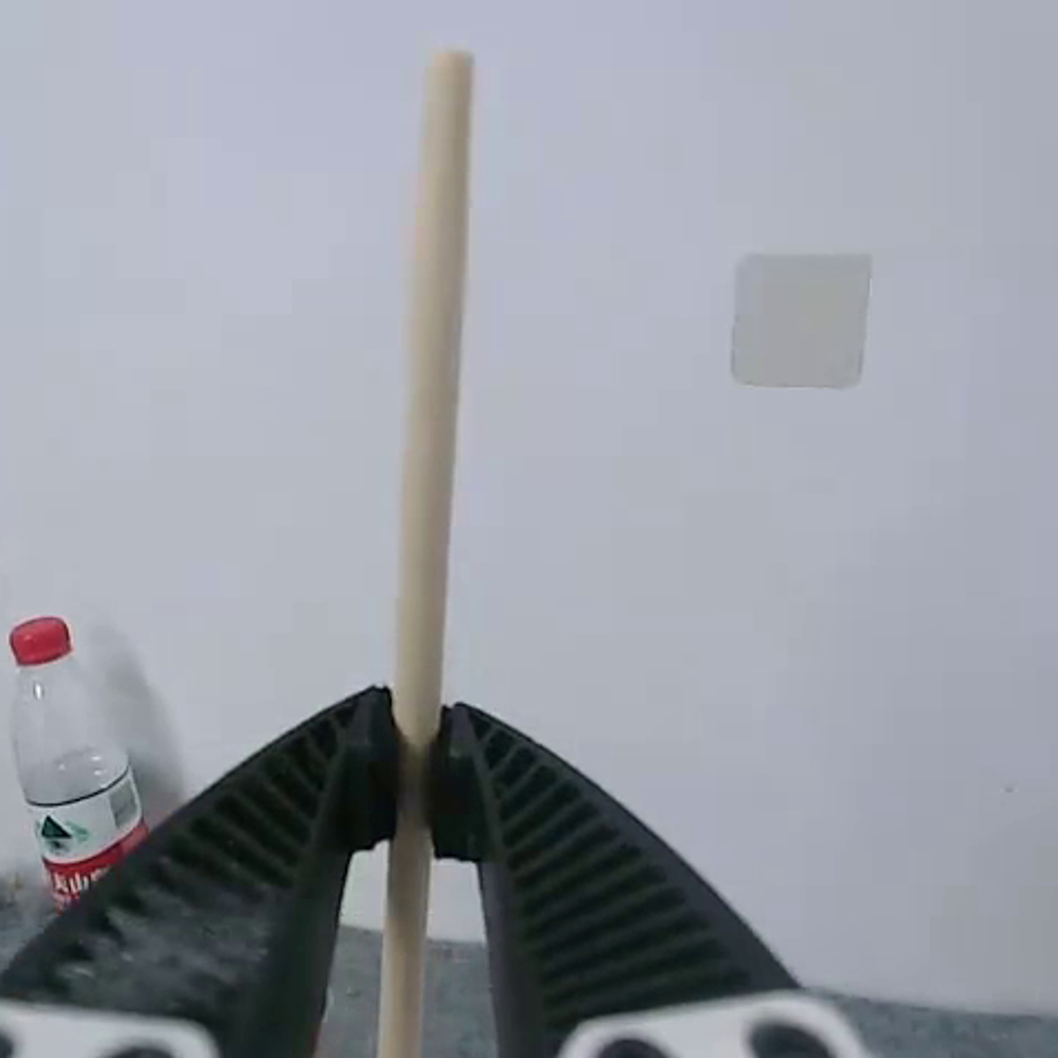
The distance between the lens and the small square plate is 0.43 metres.
The small square plate is roughly 0.05 metres across.
